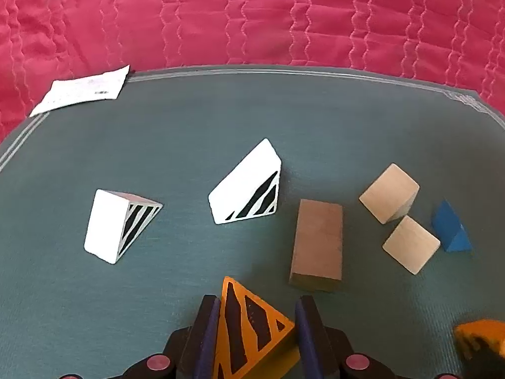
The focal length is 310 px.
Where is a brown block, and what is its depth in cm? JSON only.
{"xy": [318, 245], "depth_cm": 17.5}
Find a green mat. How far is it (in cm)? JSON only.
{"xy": [159, 153], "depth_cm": 26.2}
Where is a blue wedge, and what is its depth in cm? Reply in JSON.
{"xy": [451, 230], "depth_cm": 18.3}
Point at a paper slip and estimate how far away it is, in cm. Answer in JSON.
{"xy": [82, 90], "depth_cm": 36.9}
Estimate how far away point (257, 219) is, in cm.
20.7
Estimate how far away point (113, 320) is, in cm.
15.0
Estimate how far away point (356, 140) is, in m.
0.289
